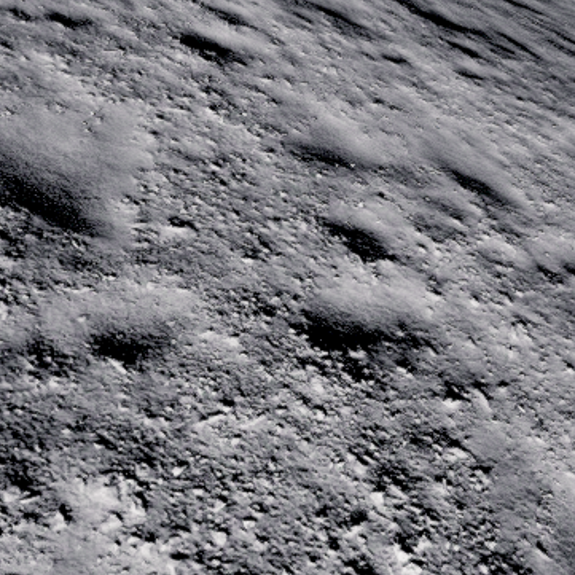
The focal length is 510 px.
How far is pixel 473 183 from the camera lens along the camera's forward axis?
5318 mm

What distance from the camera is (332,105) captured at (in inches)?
224

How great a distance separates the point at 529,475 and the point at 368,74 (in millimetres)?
5253

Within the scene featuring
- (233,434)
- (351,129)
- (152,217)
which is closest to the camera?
(233,434)

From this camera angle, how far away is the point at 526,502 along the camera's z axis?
304 centimetres

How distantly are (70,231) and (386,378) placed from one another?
7.71ft

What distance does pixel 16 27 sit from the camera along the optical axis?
518 cm

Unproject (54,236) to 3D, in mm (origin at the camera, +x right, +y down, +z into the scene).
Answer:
(-1508, -353, 3613)

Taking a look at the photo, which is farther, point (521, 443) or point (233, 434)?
point (521, 443)

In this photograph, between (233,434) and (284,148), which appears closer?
(233,434)

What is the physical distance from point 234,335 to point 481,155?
4.06 m

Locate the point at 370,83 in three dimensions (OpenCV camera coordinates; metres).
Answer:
(1.09, -2.64, 6.32)

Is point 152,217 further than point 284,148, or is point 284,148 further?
point 284,148

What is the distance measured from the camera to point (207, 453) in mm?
2872

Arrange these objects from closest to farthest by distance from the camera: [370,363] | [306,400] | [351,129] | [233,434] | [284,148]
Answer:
[233,434]
[306,400]
[370,363]
[284,148]
[351,129]

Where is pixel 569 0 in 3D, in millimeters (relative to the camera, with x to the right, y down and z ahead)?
(8030, -8174, 13039)

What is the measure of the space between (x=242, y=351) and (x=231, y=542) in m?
1.09

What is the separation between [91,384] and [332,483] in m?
1.42

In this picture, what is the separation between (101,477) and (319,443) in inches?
44.6

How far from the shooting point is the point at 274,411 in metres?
3.10

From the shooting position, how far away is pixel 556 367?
12.5 ft

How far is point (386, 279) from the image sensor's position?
4032 millimetres

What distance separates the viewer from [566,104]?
7669mm
